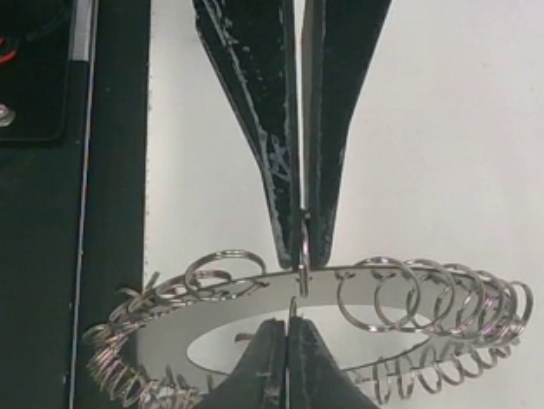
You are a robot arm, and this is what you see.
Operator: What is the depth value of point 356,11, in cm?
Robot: 14
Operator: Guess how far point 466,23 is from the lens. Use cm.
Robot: 49
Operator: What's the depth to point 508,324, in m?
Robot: 0.21
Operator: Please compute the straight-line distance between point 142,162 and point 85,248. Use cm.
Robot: 6
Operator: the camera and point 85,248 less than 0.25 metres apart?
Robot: Nope.
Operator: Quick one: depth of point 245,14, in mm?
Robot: 139
